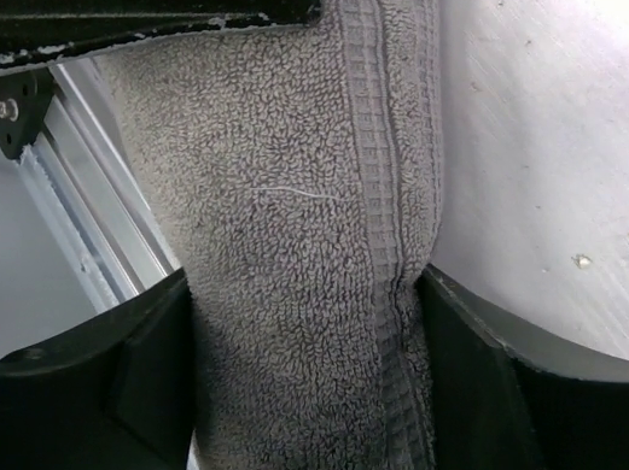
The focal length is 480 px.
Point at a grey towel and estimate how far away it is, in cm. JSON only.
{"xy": [283, 148], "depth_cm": 10.3}
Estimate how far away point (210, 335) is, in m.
0.115
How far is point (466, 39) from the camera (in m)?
0.138
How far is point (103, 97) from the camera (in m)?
0.247
